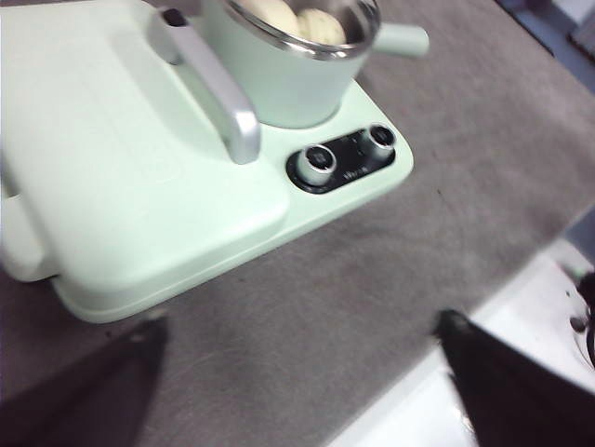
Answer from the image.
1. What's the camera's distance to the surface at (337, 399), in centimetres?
Roughly 34.3 cm
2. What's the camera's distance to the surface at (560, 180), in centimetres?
Roughly 61.9 cm
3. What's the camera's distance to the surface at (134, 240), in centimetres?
Roughly 26.2 cm
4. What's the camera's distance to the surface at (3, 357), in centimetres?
Roughly 28.3 cm
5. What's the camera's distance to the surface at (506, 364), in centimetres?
Roughly 8.8 cm
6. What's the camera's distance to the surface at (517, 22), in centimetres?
Roughly 86.4 cm
